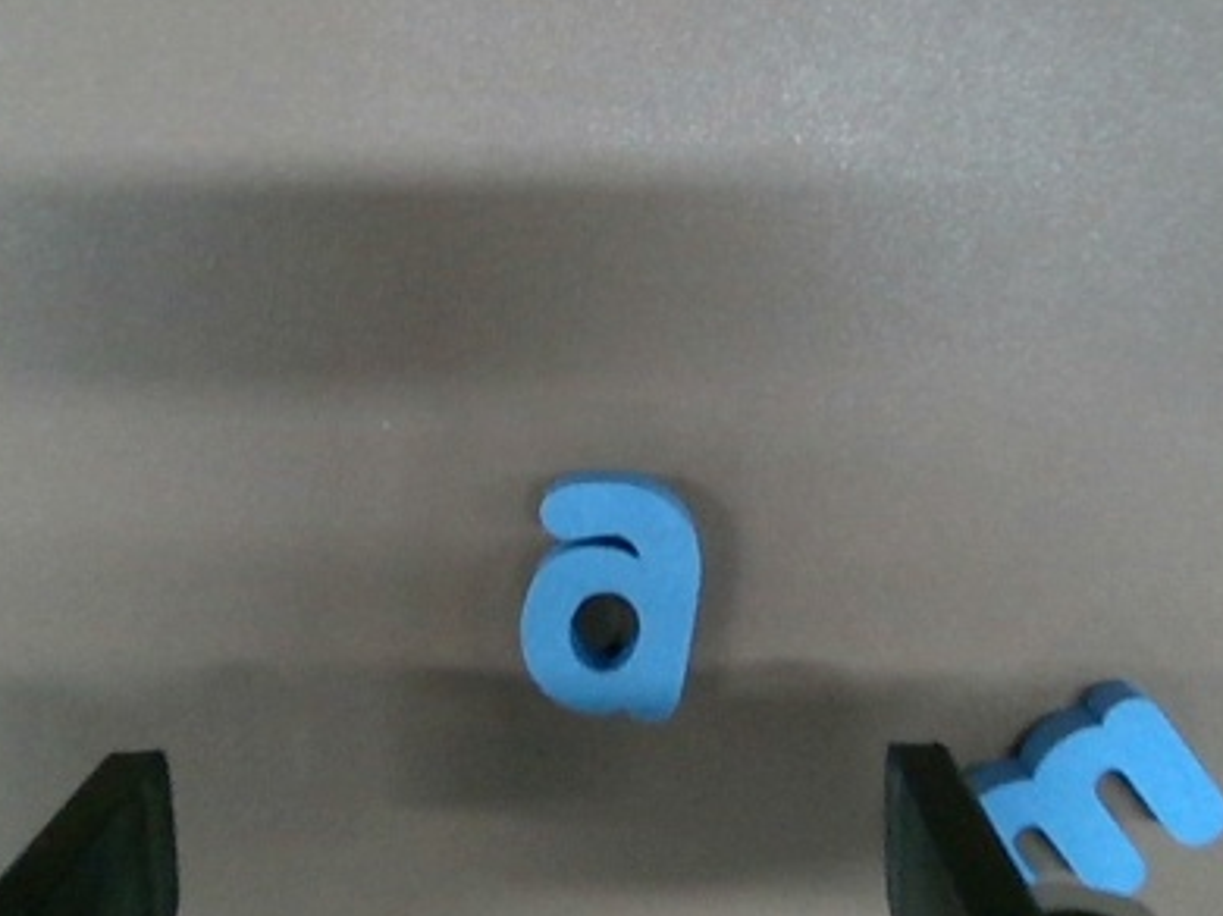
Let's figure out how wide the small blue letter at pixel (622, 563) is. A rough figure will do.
2 centimeters
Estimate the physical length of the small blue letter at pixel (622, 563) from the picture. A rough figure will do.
3 centimeters
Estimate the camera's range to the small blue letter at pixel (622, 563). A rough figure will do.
17 centimeters
